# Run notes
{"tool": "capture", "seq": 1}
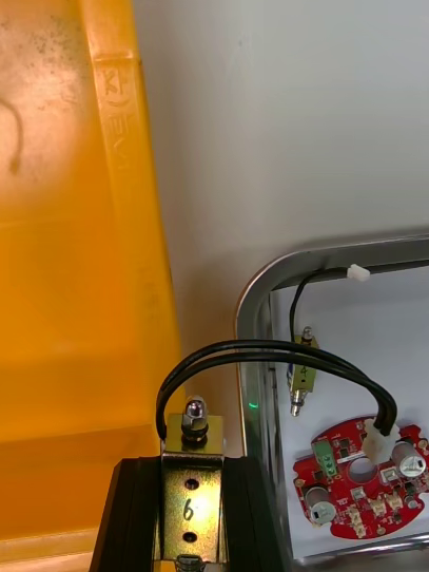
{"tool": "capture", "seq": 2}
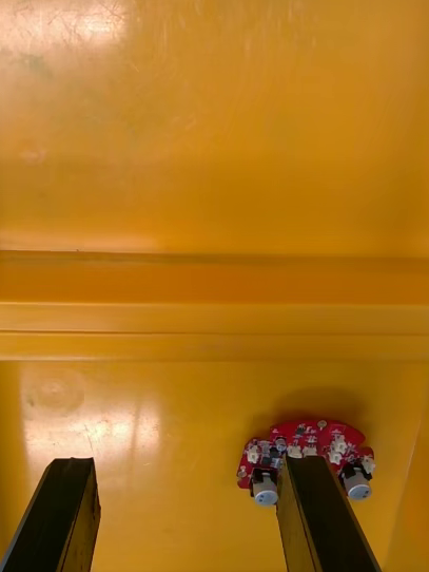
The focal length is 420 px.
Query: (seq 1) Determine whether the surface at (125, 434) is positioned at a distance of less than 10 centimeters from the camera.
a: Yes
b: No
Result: b
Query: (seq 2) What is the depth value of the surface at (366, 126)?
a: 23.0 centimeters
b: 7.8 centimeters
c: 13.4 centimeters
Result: a
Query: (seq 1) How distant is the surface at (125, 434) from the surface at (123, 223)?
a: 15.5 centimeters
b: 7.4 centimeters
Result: a
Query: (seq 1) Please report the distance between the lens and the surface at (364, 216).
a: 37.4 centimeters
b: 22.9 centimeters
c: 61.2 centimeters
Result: b
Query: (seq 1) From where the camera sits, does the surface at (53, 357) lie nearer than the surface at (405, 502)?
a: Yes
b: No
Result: a
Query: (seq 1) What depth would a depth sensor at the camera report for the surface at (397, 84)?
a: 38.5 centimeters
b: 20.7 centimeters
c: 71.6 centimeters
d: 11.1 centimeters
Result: b
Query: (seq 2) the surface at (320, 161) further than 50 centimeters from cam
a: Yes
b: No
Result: b
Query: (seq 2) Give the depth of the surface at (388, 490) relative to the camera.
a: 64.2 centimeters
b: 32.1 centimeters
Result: b
